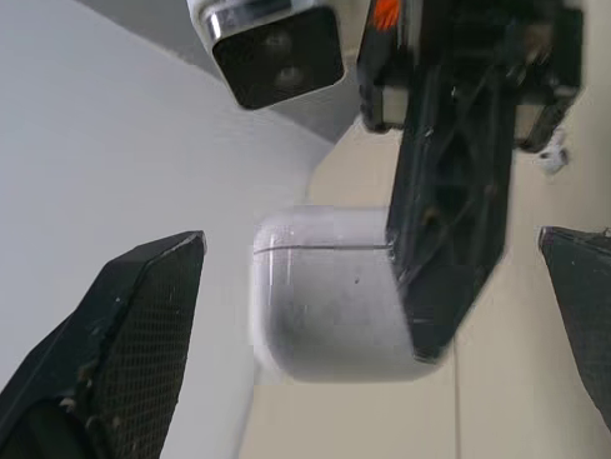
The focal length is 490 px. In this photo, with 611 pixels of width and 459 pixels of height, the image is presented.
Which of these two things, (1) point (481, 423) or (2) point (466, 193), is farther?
(1) point (481, 423)

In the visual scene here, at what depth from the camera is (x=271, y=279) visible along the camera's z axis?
0.352 feet

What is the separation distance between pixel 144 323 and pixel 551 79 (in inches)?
4.65

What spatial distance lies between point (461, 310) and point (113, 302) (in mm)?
69

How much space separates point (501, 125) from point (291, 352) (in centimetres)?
7.0

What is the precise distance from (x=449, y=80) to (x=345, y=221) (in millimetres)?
42

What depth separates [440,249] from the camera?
104mm

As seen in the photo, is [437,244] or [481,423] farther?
[481,423]

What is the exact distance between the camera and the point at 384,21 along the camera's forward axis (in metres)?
0.13

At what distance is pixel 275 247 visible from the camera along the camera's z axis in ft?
0.36

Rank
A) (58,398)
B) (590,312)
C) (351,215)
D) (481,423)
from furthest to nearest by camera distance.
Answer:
(481,423) → (351,215) → (590,312) → (58,398)

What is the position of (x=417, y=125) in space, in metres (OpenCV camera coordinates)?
(0.027, -0.025, 0.114)

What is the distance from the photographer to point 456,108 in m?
0.11

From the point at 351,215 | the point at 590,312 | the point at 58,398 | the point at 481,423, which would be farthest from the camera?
the point at 481,423

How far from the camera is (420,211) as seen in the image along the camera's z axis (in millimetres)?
106

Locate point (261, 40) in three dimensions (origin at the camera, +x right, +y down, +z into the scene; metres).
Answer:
(-0.013, -0.056, 0.144)

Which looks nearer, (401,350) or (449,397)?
(401,350)

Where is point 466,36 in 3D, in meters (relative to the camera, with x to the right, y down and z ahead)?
(0.039, -0.047, 0.115)

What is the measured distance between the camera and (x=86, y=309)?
0.07 m

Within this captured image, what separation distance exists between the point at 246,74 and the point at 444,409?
0.879 ft

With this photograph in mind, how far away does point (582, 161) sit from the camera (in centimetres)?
29.7

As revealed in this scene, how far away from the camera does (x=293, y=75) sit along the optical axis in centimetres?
15.9
